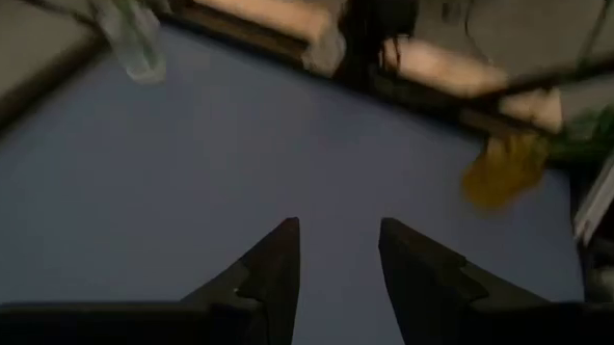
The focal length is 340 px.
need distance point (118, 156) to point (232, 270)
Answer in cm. ~41.5 cm.
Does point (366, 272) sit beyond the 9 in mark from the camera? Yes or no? Yes.
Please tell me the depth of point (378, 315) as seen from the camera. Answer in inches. ~13.9 in.
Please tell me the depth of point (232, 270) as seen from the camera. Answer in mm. ~70 mm.
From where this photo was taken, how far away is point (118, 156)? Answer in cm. ~42.0 cm.
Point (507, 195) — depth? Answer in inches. ~16.5 in.
